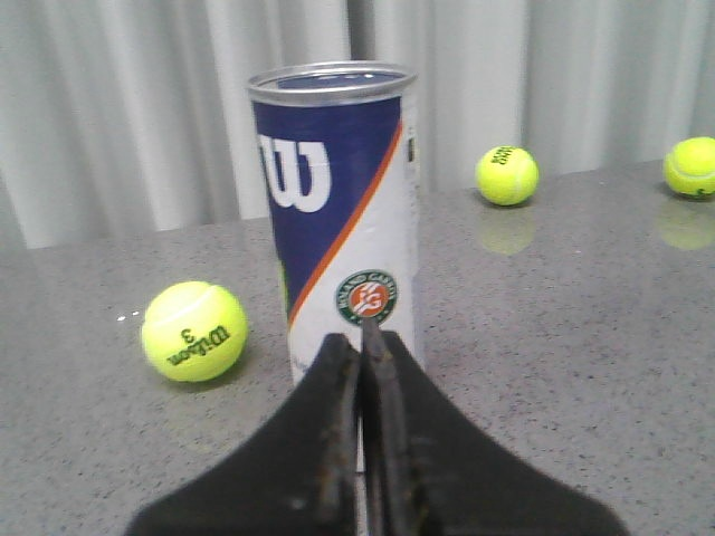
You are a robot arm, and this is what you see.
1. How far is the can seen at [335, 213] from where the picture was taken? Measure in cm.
22.6 cm
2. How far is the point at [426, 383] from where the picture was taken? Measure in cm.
9.4 cm
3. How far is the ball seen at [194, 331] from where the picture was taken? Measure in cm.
34.7 cm
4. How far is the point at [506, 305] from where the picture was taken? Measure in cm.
44.5 cm
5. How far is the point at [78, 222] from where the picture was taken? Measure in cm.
62.3 cm
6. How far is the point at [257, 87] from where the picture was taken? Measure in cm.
21.7 cm
